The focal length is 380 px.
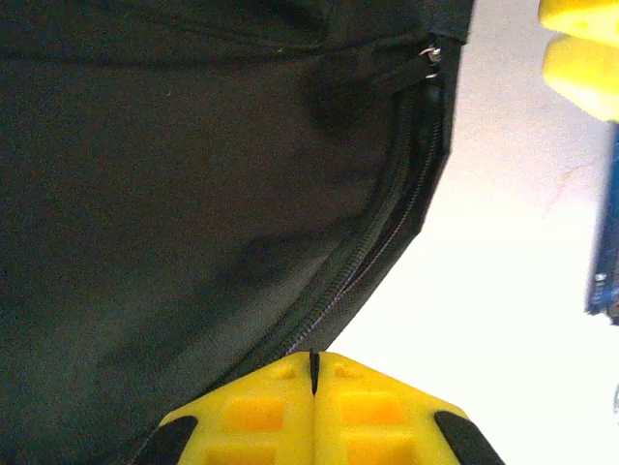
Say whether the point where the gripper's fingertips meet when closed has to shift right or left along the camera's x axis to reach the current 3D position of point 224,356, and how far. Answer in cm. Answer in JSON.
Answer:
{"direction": "left", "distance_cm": 3.9}

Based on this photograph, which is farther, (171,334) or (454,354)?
(454,354)

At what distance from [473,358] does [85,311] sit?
20.4 centimetres

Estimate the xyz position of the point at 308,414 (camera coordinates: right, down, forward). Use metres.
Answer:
(0.000, 0.031, 0.064)

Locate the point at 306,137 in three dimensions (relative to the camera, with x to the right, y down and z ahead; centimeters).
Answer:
(-0.2, -4.5, 18.4)

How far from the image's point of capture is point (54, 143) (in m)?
0.155

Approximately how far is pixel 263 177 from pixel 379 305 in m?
0.092

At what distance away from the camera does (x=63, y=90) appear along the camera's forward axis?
0.157 m

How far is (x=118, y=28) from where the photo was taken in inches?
6.41

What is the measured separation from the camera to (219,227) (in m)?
0.174

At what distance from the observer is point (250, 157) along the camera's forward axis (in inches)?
7.00

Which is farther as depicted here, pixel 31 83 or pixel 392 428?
pixel 31 83

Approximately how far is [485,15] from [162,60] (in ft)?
0.568

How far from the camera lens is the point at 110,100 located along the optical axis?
6.39 inches

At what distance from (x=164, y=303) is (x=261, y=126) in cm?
9.2

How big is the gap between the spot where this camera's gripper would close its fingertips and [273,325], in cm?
8.1

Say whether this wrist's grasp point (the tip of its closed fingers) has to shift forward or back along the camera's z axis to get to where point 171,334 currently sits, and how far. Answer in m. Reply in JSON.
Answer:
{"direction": "forward", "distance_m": 0.071}

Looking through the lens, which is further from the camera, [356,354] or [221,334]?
[356,354]

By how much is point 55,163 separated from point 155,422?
116 millimetres

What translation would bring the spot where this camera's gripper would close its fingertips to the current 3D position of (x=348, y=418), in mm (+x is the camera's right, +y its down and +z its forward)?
(6, 1, -22)

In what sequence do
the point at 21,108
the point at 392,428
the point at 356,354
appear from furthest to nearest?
1. the point at 356,354
2. the point at 21,108
3. the point at 392,428

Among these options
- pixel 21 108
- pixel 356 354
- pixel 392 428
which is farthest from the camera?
pixel 356 354

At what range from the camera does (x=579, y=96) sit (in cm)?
14.5

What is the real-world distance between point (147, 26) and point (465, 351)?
234mm

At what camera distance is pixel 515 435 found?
0.232m

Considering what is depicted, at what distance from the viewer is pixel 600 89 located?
140 mm

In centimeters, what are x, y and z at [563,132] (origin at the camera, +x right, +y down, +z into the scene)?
(15.2, -5.9, 22.6)
